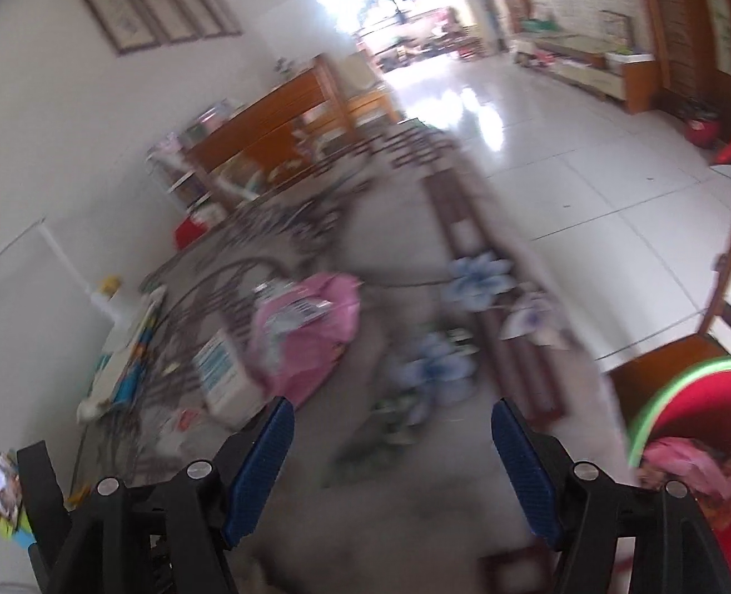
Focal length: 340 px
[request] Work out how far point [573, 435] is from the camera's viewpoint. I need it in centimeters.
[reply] That's 16.4 centimeters.
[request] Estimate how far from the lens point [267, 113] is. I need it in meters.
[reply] It's 0.657 meters away.
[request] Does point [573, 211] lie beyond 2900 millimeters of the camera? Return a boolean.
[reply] False
